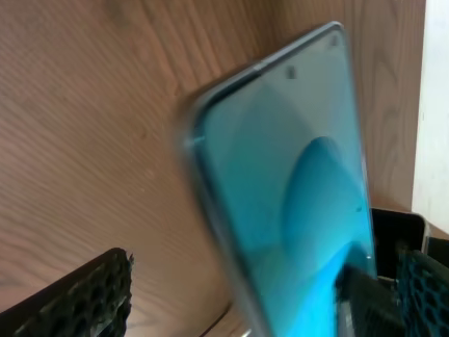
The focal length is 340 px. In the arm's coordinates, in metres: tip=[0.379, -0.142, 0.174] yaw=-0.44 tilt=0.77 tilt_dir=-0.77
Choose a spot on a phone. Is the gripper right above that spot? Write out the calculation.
Phone: pixel (273, 146)
Where the gripper would land: (260, 269)
Offset right in the picture ≈ 0.008 m
Offset up in the picture ≈ 0.038 m
Picture right, in the arm's axes = (cos(yaw), sin(yaw)) = (cos(-0.44), sin(-0.44)) = (0.905, -0.426)
Picture up, in the arm's axes = (-sin(yaw), cos(yaw)) = (0.426, 0.905)
Move = offset right × picture right + offset up × picture up = 0.008 × (0.905, -0.426) + 0.038 × (0.426, 0.905) = (0.023, 0.031) m
Target = tip + move = (0.379, -0.142) + (0.023, 0.031) = (0.402, -0.111) m
Distance to move = √(0.023² + 0.031²) = 0.039 m
Lined up (within 0.02 m)? 0.039 ≥ 0.02, so no
